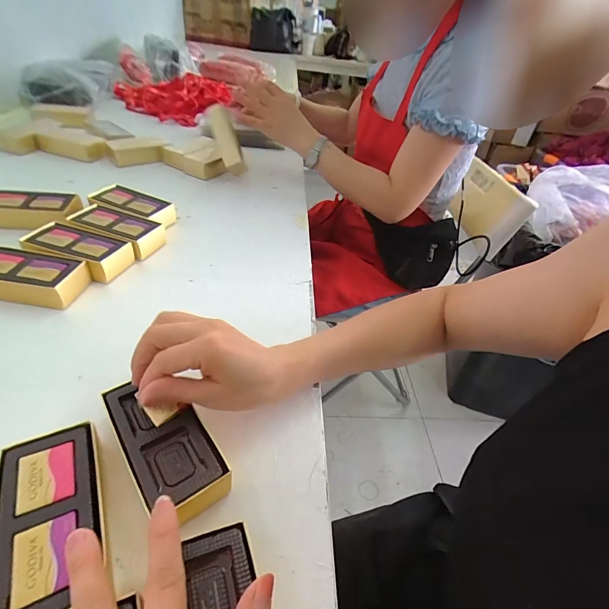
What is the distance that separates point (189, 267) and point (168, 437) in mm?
257

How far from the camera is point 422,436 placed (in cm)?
113.5

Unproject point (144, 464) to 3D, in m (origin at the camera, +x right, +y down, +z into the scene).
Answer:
(-0.112, 0.112, 0.250)

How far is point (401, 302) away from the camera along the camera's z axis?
0.39 metres

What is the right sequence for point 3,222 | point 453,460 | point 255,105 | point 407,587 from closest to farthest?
point 407,587 < point 3,222 < point 255,105 < point 453,460

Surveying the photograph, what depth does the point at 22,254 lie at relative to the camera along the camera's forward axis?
15.97 inches

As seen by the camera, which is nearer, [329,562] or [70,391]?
[329,562]

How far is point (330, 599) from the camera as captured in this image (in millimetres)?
228

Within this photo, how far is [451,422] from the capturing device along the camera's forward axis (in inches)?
46.27

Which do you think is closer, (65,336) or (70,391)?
(70,391)

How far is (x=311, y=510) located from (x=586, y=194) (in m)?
1.12

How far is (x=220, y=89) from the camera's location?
969mm

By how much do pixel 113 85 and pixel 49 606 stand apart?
47.03 inches

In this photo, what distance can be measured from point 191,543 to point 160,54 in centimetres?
130.9

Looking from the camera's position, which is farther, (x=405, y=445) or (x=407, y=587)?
(x=405, y=445)

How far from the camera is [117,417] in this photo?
271mm

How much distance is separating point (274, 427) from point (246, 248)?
290mm

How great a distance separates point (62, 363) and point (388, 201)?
0.57 m

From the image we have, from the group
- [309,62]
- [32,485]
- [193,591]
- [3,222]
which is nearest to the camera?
[193,591]

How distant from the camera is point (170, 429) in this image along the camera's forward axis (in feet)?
0.89

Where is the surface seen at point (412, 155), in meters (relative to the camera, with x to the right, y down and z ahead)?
(0.189, -0.262, 0.625)

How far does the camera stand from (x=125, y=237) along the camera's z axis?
458 mm

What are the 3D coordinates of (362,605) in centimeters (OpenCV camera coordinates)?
(5.6, 29.5, 34.9)
